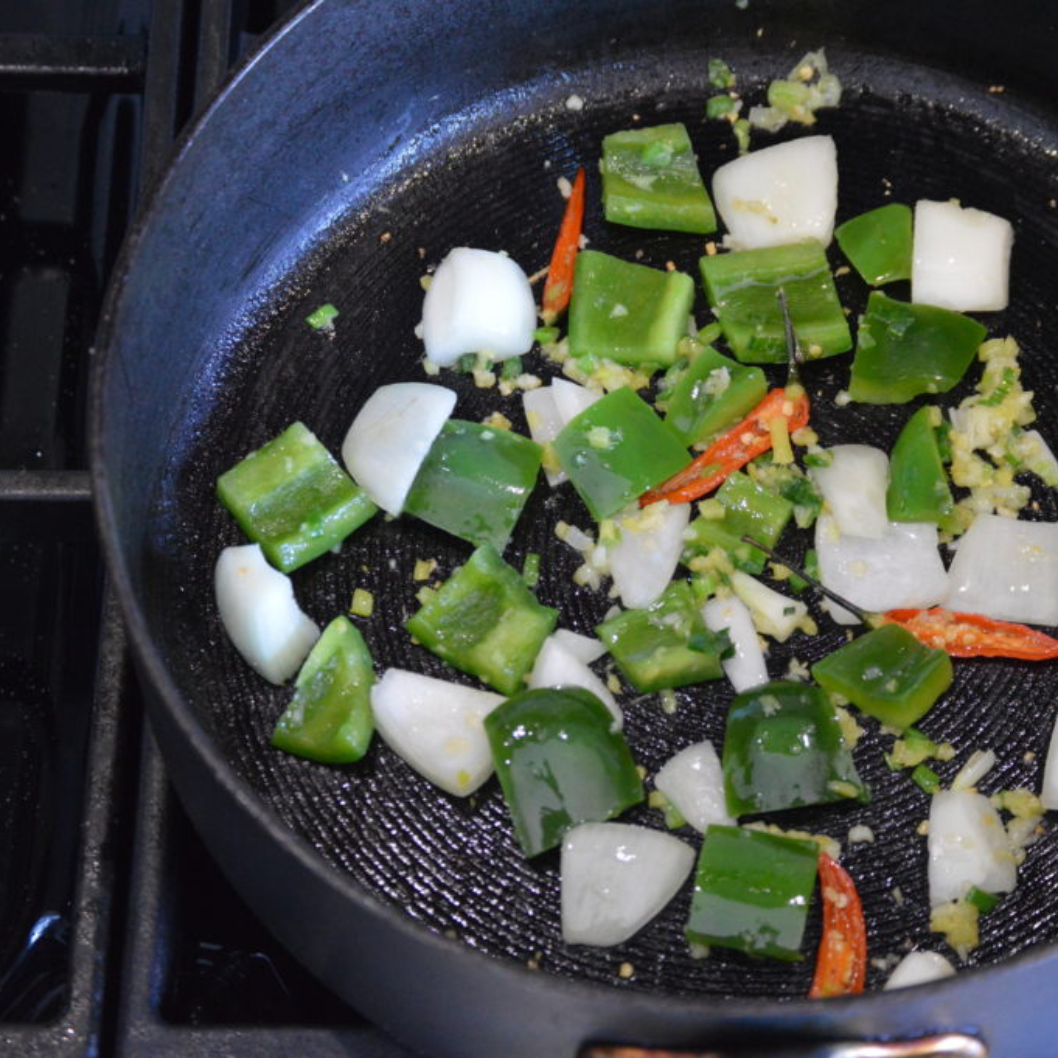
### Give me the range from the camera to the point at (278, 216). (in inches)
20.4 in

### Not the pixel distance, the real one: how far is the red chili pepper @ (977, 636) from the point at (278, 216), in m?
0.172 m

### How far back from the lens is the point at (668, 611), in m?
0.482 m

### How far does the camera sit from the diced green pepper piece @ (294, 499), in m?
0.487 m

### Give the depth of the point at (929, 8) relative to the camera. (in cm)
53.9 cm

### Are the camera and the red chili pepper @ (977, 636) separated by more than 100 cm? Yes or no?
no

